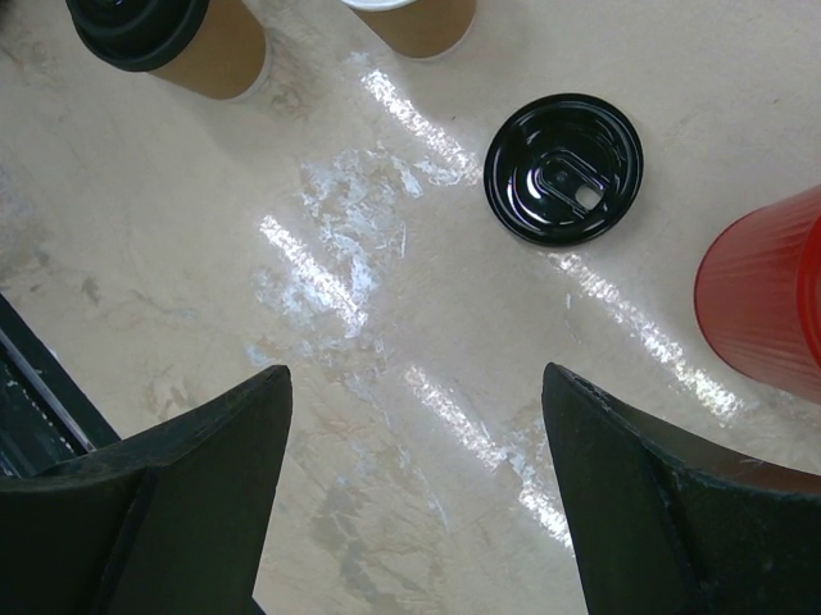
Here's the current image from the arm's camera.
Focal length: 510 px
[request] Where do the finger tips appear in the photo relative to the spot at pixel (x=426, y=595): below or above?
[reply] above
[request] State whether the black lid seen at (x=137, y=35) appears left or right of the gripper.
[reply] left
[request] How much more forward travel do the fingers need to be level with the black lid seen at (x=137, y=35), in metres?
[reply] 0.206 metres
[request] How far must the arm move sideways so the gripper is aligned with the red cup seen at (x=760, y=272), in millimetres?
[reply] 141 millimetres to the right
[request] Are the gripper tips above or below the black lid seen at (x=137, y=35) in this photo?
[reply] below
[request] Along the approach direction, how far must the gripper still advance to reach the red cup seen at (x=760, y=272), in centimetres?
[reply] 6.3 centimetres
